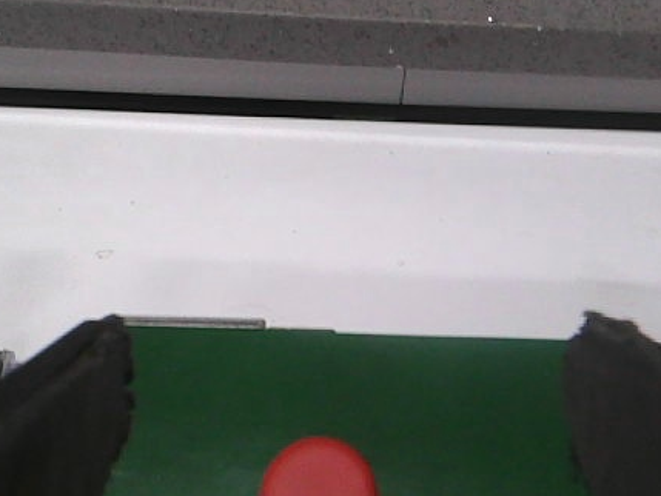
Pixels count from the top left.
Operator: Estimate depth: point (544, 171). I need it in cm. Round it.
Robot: 50 centimeters
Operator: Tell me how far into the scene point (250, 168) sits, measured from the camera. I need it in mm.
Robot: 501 millimeters
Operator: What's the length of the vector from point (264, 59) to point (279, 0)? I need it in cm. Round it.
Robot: 4 centimeters
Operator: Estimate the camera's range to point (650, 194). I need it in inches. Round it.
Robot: 19 inches
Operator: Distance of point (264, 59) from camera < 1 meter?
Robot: yep
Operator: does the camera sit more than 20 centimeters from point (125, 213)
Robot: yep
